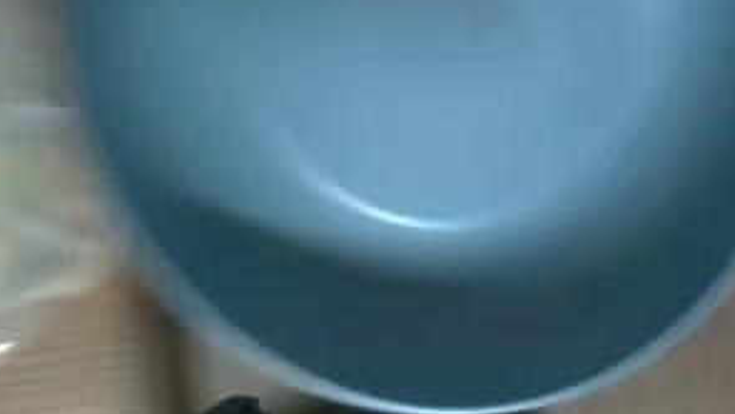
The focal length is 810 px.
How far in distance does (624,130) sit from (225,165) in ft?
0.41

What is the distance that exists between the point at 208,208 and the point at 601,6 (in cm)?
13.8

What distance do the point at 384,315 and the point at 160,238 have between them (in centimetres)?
6.6

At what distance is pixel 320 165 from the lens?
0.794 ft

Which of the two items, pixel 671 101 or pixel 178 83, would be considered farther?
pixel 671 101

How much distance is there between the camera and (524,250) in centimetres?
25.3

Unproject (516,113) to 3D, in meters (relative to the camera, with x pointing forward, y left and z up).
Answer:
(0.253, -0.047, 0.030)

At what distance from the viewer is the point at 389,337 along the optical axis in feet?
0.73

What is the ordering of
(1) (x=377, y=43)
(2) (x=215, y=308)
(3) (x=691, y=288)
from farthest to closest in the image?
(1) (x=377, y=43) → (3) (x=691, y=288) → (2) (x=215, y=308)

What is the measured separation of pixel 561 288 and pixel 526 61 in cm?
7.2

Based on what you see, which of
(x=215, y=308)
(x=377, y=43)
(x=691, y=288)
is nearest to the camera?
(x=215, y=308)

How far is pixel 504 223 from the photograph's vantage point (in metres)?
0.26

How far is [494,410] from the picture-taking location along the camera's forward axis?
204mm

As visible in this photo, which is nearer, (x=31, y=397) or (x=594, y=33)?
(x=31, y=397)

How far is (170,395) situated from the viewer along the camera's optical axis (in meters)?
0.24

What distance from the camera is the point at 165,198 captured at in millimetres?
211

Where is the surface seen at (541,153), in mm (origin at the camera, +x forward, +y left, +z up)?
(256, -56, 17)

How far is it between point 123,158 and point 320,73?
6.3 cm

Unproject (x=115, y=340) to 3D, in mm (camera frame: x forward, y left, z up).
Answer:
(237, 65, -35)

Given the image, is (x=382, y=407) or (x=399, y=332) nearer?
(x=382, y=407)

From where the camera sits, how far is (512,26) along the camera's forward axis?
251mm

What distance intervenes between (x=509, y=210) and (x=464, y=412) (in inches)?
2.94

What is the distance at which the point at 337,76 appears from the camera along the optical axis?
241mm
